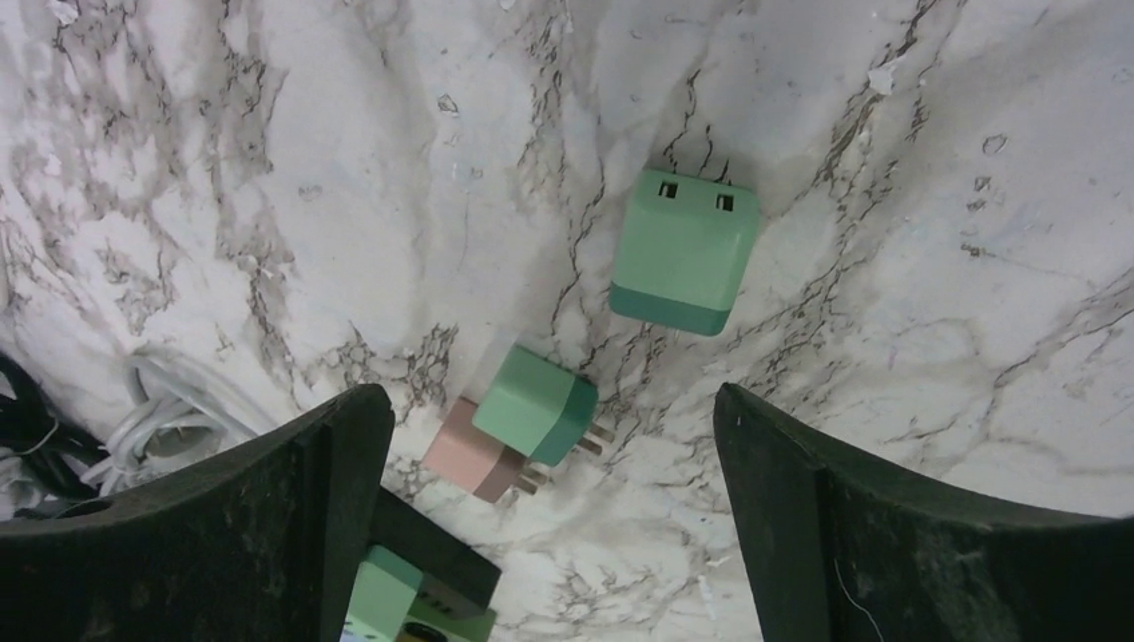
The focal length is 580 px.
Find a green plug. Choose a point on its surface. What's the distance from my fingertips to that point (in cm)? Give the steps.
Where the fingertips would meet: pixel (549, 398), depth ~ 14.9 cm
Green plug: pixel (690, 226), depth ~ 17.6 cm
Forward = object depth - fingertip depth = 17.6 - 14.9 = 2.7 cm
Right of the fingertips ~ 4.2 cm
Down from the fingertips ~ -4.9 cm
Total distance = sqrt(forward**2 + right**2 + down**2) = sqrt(2.7**2 + 4.2**2 + (-4.9)**2) = 7.0 cm
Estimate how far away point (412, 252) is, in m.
0.244
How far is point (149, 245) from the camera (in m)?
0.286
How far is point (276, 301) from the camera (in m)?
0.288
